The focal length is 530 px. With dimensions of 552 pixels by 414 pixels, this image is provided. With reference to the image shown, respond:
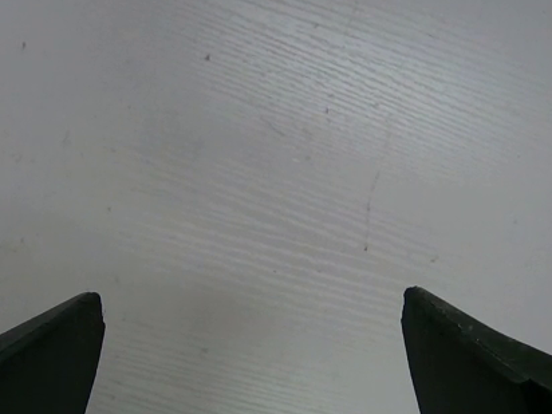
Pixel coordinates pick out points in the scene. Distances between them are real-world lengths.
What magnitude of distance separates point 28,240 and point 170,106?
9.6 centimetres

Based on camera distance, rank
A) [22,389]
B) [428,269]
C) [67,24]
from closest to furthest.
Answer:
[22,389] → [67,24] → [428,269]

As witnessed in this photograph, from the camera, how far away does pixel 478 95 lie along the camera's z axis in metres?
0.273

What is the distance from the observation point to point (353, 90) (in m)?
0.267

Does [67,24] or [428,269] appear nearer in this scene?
[67,24]

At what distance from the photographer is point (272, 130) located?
265 mm

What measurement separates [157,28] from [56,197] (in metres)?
0.095

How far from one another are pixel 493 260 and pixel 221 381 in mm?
157

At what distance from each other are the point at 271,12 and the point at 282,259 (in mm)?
121

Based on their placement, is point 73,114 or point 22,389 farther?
point 73,114

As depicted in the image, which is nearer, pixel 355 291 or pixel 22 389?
pixel 22 389

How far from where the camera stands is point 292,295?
10.68 inches

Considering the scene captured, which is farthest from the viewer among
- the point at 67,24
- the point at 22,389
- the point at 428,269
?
the point at 428,269

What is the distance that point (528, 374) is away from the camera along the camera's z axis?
84 mm

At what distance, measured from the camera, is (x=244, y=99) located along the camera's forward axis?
0.862 feet

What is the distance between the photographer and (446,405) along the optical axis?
4.35 inches

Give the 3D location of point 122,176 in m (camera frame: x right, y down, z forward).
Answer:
(-0.075, -0.015, 0.260)

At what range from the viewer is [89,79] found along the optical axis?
0.256 meters

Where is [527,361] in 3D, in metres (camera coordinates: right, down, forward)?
(0.043, 0.027, 0.090)

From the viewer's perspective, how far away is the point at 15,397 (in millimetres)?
95

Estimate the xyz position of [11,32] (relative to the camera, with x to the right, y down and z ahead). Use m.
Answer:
(-0.125, -0.082, 0.252)

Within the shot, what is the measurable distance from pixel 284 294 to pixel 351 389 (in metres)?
0.064

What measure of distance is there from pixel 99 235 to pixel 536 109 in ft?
0.759
